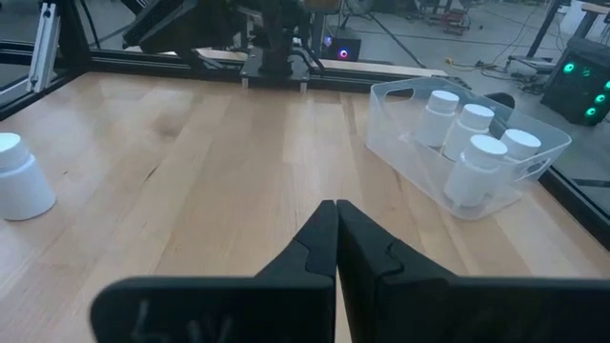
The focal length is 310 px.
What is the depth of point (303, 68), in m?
0.604
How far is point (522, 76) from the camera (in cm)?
365.2
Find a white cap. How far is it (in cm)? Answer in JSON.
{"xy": [477, 114], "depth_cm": 37.8}
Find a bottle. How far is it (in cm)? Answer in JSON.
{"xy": [435, 122], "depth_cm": 42.5}
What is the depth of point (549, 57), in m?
3.631
